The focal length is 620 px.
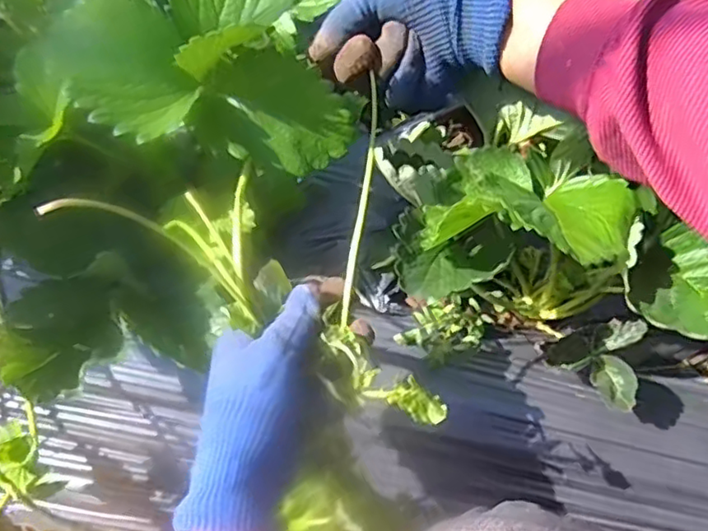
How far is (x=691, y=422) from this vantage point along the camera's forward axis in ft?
1.409

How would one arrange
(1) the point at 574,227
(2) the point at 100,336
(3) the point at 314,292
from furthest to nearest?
1. (2) the point at 100,336
2. (3) the point at 314,292
3. (1) the point at 574,227

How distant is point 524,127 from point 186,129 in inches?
8.48

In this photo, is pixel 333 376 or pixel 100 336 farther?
pixel 100 336

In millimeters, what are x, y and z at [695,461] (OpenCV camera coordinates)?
(230, 132, 421)

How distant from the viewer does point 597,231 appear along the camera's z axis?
0.319m

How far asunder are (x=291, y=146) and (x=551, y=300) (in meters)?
0.240

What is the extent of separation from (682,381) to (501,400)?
0.138m

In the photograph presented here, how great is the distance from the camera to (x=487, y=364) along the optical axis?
1.486ft

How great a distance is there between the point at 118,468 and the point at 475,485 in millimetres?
273

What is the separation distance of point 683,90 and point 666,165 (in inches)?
1.35

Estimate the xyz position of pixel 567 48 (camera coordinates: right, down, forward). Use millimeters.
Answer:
(110, -112, 317)

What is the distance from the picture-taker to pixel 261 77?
0.349 meters

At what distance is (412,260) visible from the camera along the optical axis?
36.9 cm

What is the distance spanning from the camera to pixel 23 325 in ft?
1.287

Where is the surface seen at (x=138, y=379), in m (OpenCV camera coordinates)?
(-0.159, 0.084, 0.468)

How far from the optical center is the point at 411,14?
36.9 centimetres

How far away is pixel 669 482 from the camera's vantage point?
0.423 metres

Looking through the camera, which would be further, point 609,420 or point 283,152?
point 609,420

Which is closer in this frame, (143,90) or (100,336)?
(143,90)

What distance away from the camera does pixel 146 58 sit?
1.140 ft

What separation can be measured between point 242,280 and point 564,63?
207 mm

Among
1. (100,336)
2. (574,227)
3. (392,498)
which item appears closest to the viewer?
(574,227)
